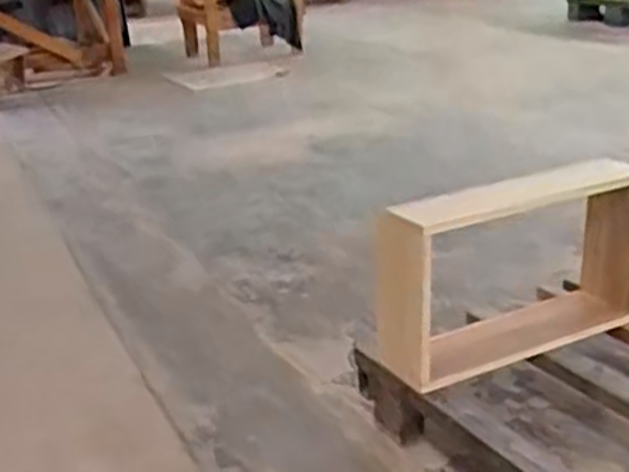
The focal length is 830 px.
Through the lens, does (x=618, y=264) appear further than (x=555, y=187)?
Yes

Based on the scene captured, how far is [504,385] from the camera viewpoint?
1.446m

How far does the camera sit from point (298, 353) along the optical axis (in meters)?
1.559

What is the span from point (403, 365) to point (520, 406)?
0.948 ft

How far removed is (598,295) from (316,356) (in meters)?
0.502

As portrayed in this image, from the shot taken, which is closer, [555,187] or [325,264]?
[555,187]

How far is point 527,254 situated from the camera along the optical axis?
6.089 ft

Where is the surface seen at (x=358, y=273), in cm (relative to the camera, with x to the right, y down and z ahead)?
(9.9, 8.4, 186.7)

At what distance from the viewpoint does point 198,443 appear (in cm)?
130.0

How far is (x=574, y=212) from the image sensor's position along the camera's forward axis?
1.833 m

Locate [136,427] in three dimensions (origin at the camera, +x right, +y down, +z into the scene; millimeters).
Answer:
(-279, 301, 1296)

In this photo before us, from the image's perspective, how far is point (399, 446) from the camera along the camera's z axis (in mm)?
1302

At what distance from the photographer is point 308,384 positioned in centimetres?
144.1

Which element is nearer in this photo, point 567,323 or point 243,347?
point 567,323

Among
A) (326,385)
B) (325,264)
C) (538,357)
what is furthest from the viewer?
(325,264)

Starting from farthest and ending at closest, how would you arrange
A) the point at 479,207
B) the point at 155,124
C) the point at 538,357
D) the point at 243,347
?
the point at 155,124
the point at 243,347
the point at 538,357
the point at 479,207

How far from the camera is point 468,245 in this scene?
186.4 cm

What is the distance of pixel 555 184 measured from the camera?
1.251 meters

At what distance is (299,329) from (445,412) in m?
0.545

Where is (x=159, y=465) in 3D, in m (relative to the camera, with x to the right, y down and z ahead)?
(-0.234, 0.347, 1.246)

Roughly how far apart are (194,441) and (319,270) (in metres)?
0.635

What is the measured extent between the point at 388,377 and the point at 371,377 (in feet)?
0.162

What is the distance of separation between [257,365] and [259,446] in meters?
0.255
